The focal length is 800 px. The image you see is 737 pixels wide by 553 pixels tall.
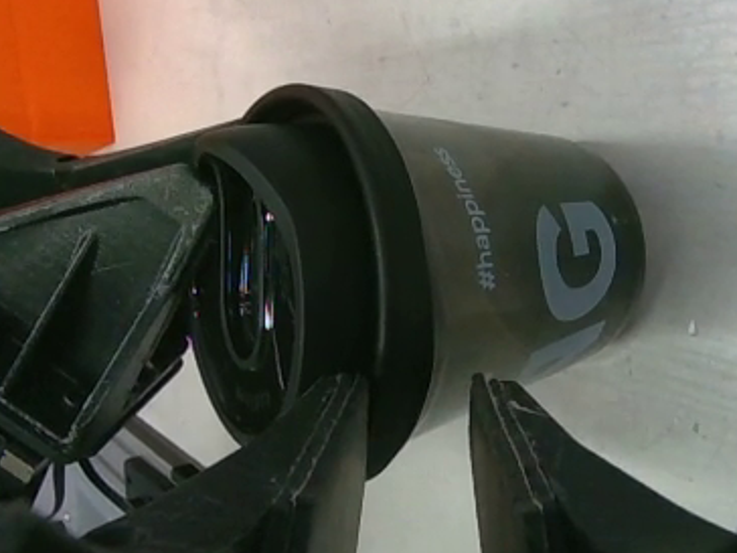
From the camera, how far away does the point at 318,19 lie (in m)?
0.33

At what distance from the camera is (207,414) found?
46.3cm

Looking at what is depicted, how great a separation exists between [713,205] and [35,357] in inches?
6.98

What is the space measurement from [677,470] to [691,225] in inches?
2.64

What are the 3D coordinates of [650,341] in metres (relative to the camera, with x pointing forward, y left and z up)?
(0.215, -0.078, -0.018)

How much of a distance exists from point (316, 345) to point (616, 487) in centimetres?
7.1

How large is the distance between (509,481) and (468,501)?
19.8cm

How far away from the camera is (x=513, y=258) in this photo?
0.17 metres

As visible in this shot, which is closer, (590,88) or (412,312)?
(412,312)

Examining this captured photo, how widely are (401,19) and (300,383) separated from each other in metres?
0.18

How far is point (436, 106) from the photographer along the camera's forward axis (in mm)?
276

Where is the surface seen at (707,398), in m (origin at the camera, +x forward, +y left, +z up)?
(0.202, -0.088, -0.032)

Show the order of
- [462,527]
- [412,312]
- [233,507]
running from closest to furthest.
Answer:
[233,507]
[412,312]
[462,527]

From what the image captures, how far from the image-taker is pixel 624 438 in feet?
0.74

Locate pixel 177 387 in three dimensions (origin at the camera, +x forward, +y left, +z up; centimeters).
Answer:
(49.6, 11.6, -6.8)

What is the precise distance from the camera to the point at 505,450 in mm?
104

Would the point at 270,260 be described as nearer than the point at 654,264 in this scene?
Yes

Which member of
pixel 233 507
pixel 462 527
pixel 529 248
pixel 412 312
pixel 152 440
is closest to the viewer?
pixel 233 507

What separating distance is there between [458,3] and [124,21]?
12.05 inches

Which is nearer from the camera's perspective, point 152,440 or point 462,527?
point 462,527

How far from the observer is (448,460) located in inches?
11.51

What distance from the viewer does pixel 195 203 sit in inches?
7.25

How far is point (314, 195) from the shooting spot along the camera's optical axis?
5.99 inches
